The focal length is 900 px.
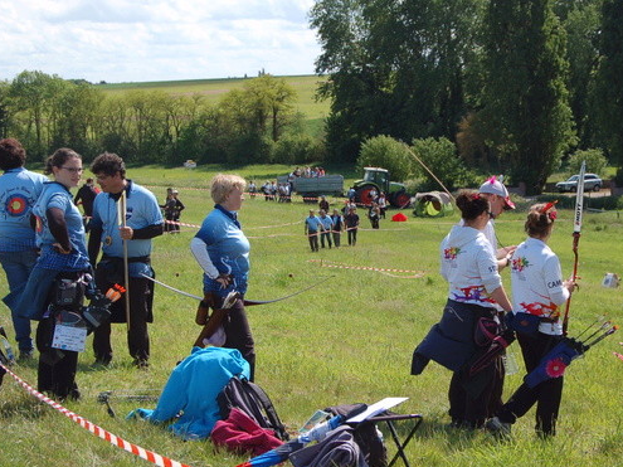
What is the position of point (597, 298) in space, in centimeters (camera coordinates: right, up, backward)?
(641, -147, -1978)

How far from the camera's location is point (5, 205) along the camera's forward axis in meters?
8.80

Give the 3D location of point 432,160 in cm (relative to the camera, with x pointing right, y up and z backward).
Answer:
(842, 509, -6237)

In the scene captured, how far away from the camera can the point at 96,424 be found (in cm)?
650

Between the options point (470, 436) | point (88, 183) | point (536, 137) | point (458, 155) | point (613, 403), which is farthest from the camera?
point (458, 155)

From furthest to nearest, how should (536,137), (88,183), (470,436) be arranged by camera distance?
(536,137)
(88,183)
(470,436)

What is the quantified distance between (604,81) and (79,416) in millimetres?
58265

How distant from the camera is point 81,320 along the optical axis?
273 inches

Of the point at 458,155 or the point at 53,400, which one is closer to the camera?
the point at 53,400

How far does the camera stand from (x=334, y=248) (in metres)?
29.3

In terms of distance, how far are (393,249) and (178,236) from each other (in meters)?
7.12

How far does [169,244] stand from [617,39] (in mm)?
43692

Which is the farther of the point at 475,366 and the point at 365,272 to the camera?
the point at 365,272

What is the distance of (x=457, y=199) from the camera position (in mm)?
6825

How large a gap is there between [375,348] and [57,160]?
16.9ft

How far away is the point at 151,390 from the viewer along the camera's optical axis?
783 cm

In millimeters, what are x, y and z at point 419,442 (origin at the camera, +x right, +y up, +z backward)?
(765, -1477, -6290)

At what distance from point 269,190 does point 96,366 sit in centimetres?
4794

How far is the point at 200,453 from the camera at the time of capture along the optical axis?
19.6ft

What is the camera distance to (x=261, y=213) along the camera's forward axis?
44.6m

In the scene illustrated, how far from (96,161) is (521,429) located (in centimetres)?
463

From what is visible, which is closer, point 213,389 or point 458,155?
point 213,389

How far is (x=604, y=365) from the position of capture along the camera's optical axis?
10281 mm
